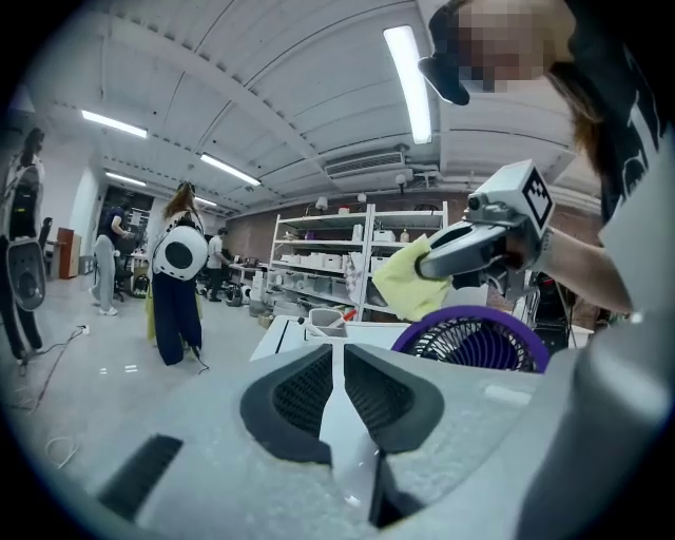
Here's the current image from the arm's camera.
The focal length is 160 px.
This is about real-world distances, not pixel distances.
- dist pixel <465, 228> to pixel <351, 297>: 1.9 m
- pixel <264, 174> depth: 3.1 m
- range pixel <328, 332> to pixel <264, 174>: 3.8 m
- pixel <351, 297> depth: 2.0 m
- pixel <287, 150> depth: 2.3 m
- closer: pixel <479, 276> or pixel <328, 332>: Pixel <479, 276>
